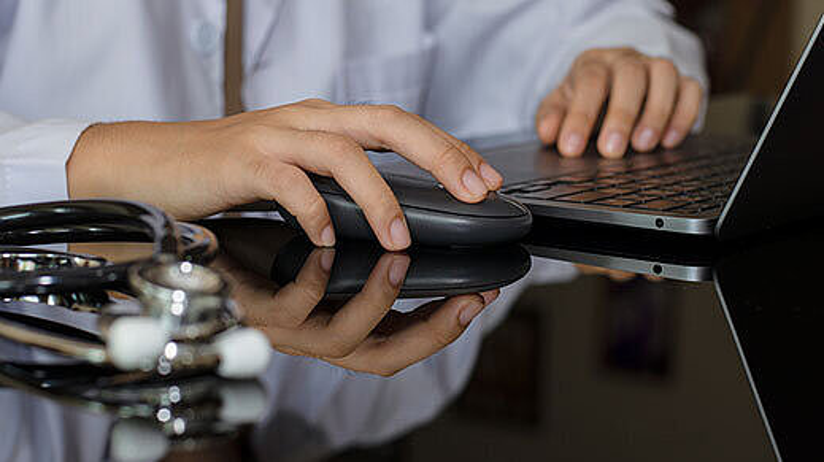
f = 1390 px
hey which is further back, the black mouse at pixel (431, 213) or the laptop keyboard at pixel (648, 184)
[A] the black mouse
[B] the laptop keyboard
[B]

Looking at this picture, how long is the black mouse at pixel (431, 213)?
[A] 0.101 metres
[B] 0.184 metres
[A]

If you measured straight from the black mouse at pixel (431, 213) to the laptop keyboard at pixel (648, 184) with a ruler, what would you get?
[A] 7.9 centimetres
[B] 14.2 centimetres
[B]

